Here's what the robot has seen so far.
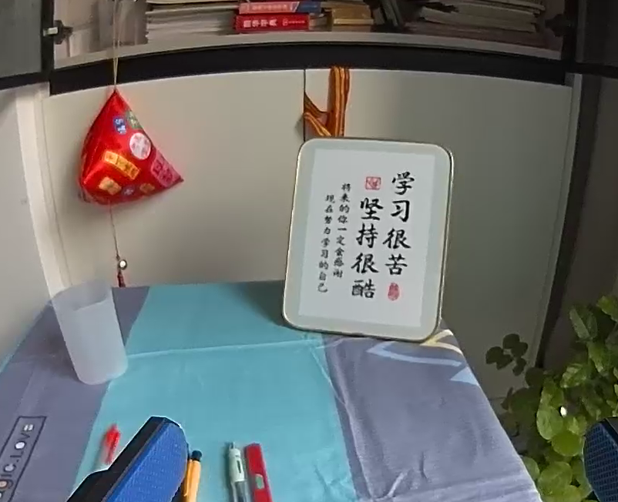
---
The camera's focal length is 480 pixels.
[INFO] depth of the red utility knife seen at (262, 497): 33.8 centimetres
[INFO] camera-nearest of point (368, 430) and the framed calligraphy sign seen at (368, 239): Point (368, 430)
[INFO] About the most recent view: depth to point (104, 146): 71.1 centimetres
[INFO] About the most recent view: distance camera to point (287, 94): 80.5 centimetres
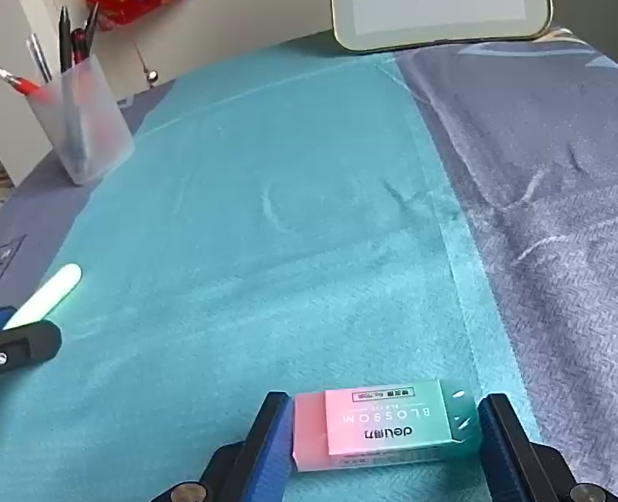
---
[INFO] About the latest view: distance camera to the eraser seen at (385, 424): 11.1 centimetres
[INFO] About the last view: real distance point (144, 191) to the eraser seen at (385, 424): 25.5 centimetres
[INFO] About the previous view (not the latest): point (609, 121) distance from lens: 78.6 centimetres
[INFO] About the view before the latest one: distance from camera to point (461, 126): 82.6 centimetres
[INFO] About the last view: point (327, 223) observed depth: 21.1 centimetres
